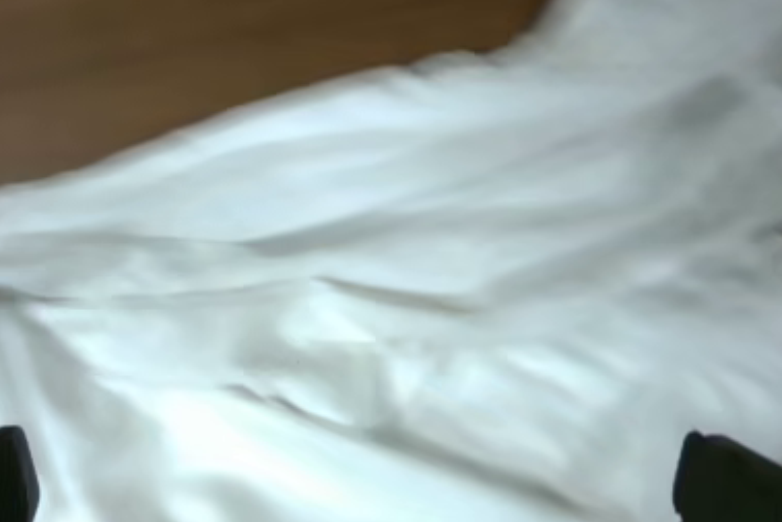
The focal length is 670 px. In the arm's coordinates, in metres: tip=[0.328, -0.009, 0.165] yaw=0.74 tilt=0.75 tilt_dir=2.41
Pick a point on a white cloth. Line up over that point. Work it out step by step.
White cloth: at (355, 331)
Going straight down, the gripper lands at: (410, 443)
Offset right in the image ~ -0.023 m
Offset up in the image ~ 0.045 m
Image right, in the arm's axes = (cos(yaw), sin(yaw)) = (cos(0.74), sin(0.74)) = (0.738, 0.674)
Image up, in the arm's axes = (-sin(yaw), cos(yaw)) = (-0.674, 0.738)
Move = offset right * image right + offset up * image up = -0.023 * (0.738, 0.674) + 0.045 * (-0.674, 0.738) = (-0.047, 0.018) m
New position = tip + move = (0.328, -0.009) + (-0.047, 0.018) = (0.281, 0.009) m
Length of the move = sqrt((-0.047)**2 + 0.018**2) = 0.050 m
Lined up already (within 0.02 m)? 0.050 >= 0.02, so no
